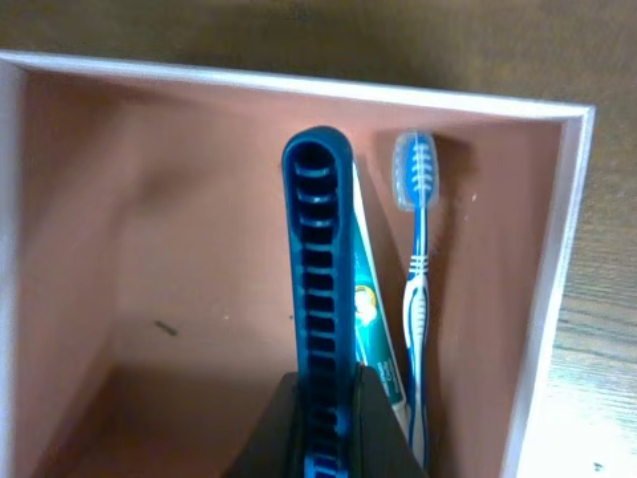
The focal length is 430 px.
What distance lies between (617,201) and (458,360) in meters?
0.11

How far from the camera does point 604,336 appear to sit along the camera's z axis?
22.7cm

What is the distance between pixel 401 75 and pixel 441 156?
4.6cm

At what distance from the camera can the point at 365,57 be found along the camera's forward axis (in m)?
0.22

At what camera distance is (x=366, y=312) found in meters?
0.21

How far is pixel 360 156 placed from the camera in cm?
22.5

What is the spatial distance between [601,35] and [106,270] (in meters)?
0.28

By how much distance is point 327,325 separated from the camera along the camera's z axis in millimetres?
81

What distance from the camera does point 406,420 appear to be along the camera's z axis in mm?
225

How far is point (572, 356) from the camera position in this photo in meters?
0.23

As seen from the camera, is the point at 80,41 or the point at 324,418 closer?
the point at 324,418

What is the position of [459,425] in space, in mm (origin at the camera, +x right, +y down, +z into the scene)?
(69, 91, 211)

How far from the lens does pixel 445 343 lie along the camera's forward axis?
0.765 ft

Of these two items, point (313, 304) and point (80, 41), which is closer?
point (313, 304)

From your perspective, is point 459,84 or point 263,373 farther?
point 263,373

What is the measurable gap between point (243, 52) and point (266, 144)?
0.161ft

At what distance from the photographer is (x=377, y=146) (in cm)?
22.4

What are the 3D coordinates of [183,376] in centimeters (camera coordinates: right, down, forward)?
(-7.8, 7.9, 24.7)

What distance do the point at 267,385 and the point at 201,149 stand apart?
13.7 centimetres

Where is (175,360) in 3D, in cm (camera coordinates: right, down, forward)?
(-8.2, 7.0, 24.6)

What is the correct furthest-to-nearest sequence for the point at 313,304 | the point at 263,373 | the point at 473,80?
the point at 263,373, the point at 473,80, the point at 313,304

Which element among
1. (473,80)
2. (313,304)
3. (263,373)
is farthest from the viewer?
(263,373)

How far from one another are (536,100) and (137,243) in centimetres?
22.5
